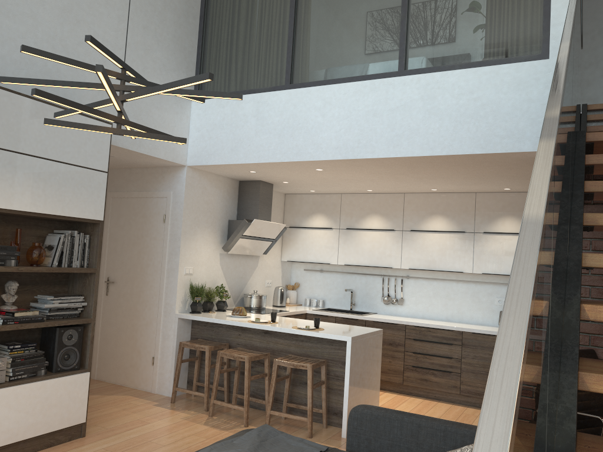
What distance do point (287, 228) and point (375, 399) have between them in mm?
2925

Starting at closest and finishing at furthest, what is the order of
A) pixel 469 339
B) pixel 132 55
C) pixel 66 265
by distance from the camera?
pixel 66 265, pixel 132 55, pixel 469 339

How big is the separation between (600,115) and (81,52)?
4.50 metres

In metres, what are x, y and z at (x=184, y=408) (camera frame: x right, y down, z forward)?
(-1.12, 1.74, 5.00)

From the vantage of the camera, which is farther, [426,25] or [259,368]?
[259,368]

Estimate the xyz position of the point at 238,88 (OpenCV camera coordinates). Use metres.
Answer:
(-0.65, -1.41, 5.35)

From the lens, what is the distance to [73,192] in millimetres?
3914

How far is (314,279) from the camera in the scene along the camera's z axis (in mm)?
7365

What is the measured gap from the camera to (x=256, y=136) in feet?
16.8

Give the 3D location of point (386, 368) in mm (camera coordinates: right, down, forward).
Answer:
(998, 1686, 6165)

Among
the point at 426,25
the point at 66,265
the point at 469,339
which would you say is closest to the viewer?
the point at 66,265

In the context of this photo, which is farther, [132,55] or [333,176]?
[333,176]

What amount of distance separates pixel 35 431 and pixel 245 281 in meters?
3.17

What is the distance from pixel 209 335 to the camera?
5459 millimetres

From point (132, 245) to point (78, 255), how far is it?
1.70 meters

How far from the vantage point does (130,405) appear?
4.98 metres

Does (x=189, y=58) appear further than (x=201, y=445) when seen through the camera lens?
Yes

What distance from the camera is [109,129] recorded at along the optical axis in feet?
7.61

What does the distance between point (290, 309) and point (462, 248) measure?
2249 millimetres

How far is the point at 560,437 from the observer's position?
4.13 feet

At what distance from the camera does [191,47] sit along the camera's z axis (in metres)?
5.55

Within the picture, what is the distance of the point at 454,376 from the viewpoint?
5787 millimetres

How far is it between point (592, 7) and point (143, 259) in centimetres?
711
